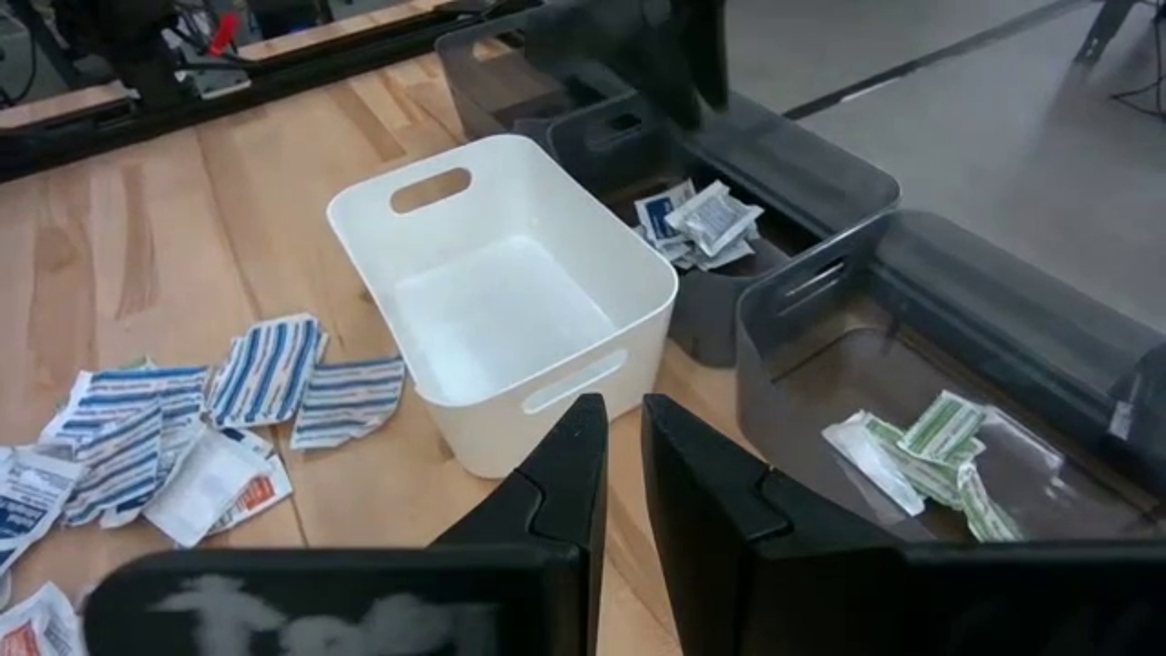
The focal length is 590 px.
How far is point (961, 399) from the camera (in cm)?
31.7
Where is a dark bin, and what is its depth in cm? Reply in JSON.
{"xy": [904, 316], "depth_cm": 35.2}
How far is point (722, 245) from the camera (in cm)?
38.8
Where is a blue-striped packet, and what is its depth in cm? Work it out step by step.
Location: (354, 389)
Edge pixels: (301, 408), (399, 398)
Size in the image = sqrt((399 - 301)**2 + (408 - 398)**2) = 99 px
Real size ~ 5.8 cm
Depth = focal length * real size / size in the image = 590 * 5.8 / 99 = 34.6 cm
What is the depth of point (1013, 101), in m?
2.24
